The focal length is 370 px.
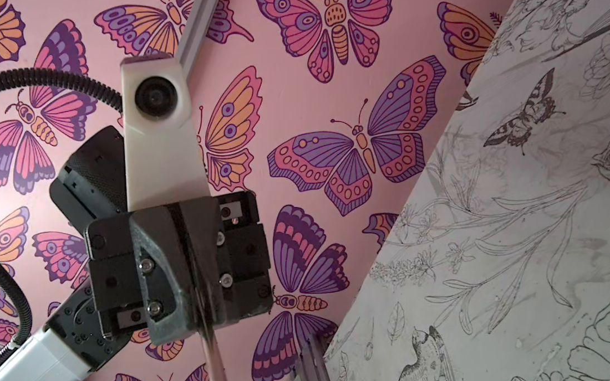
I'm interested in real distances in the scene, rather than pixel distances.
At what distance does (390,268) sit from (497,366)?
21.2 centimetres

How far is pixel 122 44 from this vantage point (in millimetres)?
552

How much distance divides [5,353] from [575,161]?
1.745ft

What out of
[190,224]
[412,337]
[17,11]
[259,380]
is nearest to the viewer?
[190,224]

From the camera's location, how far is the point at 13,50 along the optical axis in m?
0.52

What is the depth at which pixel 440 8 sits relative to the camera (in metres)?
0.62

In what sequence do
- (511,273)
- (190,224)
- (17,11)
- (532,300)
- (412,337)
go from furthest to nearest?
(17,11)
(412,337)
(511,273)
(532,300)
(190,224)

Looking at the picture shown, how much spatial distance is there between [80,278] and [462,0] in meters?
0.75

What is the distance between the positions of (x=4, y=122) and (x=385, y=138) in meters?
0.63

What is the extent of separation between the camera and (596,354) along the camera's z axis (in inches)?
11.50

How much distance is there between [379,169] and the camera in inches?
25.67

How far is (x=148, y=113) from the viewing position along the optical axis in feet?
0.61

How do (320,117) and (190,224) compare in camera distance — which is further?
(320,117)

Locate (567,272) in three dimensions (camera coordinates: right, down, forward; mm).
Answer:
(191, 58, 334)

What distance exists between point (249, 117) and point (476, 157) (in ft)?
1.03

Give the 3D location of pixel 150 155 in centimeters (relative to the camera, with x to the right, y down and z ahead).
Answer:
(-8.4, -1.8, 19.1)

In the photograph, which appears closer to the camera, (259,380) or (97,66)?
(97,66)

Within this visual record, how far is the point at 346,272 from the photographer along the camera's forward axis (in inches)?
26.79

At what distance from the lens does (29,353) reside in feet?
0.87

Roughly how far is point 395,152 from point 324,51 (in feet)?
0.62

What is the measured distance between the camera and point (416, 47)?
62.6 centimetres

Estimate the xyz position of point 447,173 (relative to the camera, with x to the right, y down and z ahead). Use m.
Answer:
(0.172, -0.020, 0.532)

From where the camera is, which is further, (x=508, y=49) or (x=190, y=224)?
(x=508, y=49)
